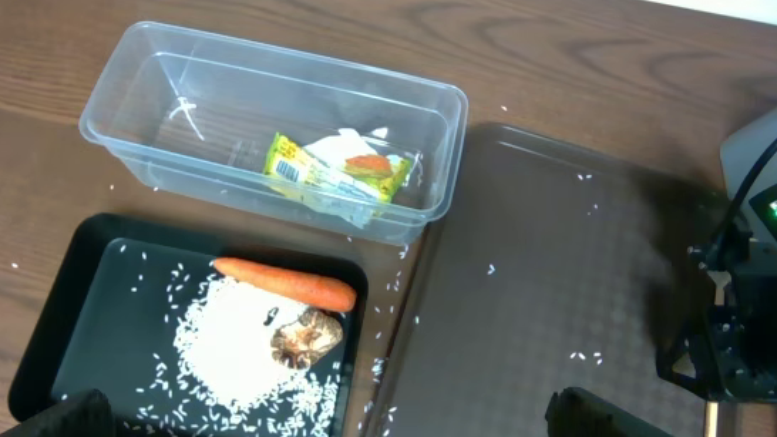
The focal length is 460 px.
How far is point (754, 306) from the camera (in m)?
0.325
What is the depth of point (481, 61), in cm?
53.5
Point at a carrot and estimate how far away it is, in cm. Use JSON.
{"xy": [319, 291], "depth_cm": 41.2}
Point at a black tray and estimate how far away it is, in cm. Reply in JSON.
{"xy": [100, 333], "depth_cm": 42.1}
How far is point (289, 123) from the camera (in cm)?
49.9
